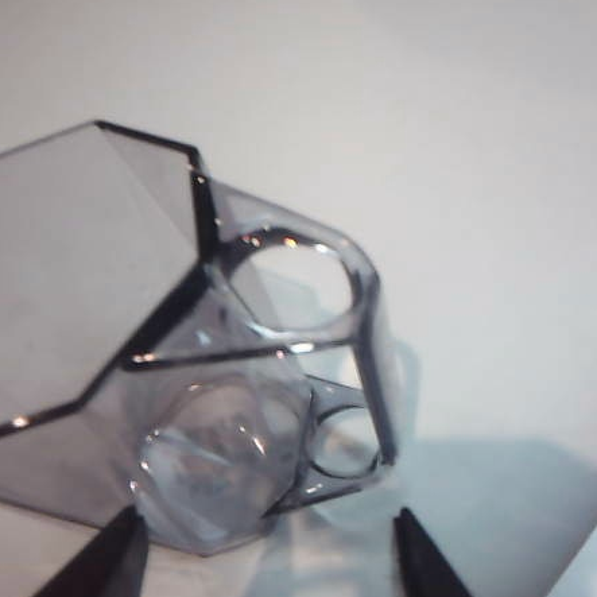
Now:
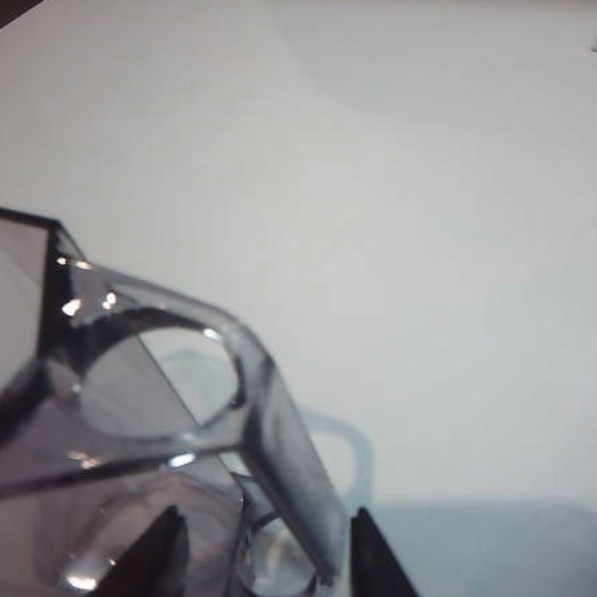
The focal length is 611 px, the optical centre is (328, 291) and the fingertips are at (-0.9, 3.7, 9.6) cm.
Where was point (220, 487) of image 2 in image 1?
[288, 385]
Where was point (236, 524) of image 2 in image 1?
[305, 415]
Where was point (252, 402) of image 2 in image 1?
[365, 306]
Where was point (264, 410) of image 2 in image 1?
[372, 313]
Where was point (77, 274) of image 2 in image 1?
[215, 193]
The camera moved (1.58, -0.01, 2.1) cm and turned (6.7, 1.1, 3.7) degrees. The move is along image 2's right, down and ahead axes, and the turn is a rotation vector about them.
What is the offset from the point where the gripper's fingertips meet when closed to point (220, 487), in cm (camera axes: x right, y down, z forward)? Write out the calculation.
Same point in image 1: (288, 385)
Lens distortion: small
With the camera's turn undone = (288, 385) rotated by (-6.7, -1.1, -3.7) degrees = (284, 463)
Disparity in x = 284 - 220 = 64 px
Pixels from centre = 284 - 328 = -44 px
Depth = (focal length * move right - pixels from centre * move ahead) / disparity = (611 * 1.58 - (-44) * 2.1) / 64 = (965.38 - (-92.4)) / 64 = 1057.78 / 64 = 16.5 cm
Right of the camera = (x - centre x) * depth / focal length = (220 - 328) * 16.5 / 611 = -2.9 cm
Down from the camera = (y - centre y) * depth / focal length = (487 - 291) * 16.5 / 611 = 5.3 cm
From the fingertips = (right, down, depth) - fingertips = (-2.9, 5.3, 16.5) - (-0.9, 3.7, 9.6) = (-2.0, 1.6, 6.9) cm
Between the fingers? no
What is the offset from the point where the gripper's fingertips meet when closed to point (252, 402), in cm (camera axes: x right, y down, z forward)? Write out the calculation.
Same point in image 1: (365, 306)
Lens distortion: small
With the camera's turn undone = (365, 306) rotated by (-6.7, -1.1, -3.7) degrees = (357, 376)
Disparity in x = 357 - 252 = 105 px
Pixels from centre = 357 - 328 = 29 px
Depth = (focal length * move right - pixels from centre * move ahead) / disparity = (611 * 1.58 - 29 * 2.1) / 105 = (965.38 - 60.9) / 105 = 904.48 / 105 = 8.6 cm
Right of the camera = (x - centre x) * depth / focal length = (252 - 328) * 8.6 / 611 = -1.1 cm
Down from the camera = (y - centre y) * depth / focal length = (402 - 291) * 8.6 / 611 = 1.6 cm
From the fingertips = (right, down, depth) - fingertips = (-1.1, 1.6, 8.6) - (-0.9, 3.7, 9.6) = (-0.2, -2.1, -1.0) cm
Between the fingers? no
